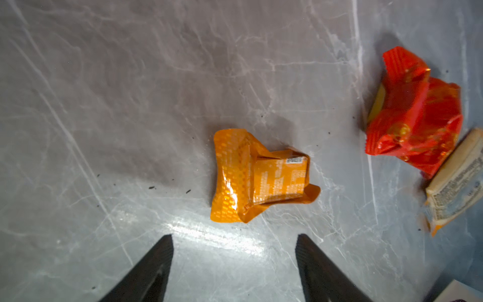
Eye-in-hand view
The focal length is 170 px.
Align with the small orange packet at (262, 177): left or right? right
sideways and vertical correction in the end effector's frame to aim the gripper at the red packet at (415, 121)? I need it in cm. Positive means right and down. [+13.0, -5.0]
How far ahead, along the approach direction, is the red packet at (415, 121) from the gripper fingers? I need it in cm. 5.3
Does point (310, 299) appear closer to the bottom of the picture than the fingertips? yes
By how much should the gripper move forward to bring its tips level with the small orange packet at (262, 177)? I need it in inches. 1.4
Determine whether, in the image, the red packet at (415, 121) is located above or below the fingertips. above
